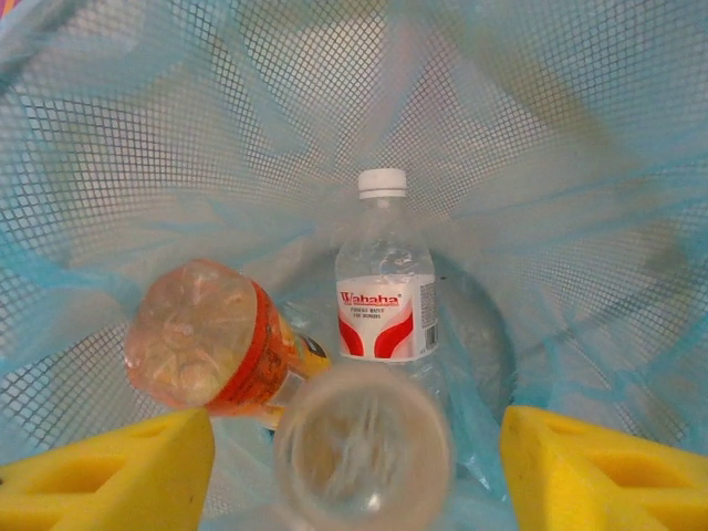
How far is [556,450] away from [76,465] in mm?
78

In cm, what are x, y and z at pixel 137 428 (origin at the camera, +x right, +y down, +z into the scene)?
(-4.0, 3.0, 8.1)

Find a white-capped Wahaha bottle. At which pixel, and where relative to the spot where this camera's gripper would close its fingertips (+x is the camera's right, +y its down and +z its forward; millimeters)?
(386, 292), offset (23, -19, 185)

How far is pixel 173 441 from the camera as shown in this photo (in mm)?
76

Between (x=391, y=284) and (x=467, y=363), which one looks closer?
(x=391, y=284)

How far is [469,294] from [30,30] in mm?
325

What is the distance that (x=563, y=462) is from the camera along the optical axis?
67mm

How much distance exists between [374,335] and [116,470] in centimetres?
21.3

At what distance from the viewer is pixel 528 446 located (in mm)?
80

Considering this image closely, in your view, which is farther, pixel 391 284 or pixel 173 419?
pixel 391 284

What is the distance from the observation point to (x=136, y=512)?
0.06 metres

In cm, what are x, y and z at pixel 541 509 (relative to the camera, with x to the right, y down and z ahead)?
(3.4, 4.2, 7.5)

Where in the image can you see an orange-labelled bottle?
(216, 354)

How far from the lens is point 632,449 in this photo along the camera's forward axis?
70mm

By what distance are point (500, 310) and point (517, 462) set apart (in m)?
0.28

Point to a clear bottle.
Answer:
(362,444)

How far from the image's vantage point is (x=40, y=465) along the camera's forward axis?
0.07 metres

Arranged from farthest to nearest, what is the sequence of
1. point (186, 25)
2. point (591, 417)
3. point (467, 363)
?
point (467, 363) → point (591, 417) → point (186, 25)

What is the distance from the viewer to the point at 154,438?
0.08 meters

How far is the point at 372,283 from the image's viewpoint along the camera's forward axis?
0.931 feet
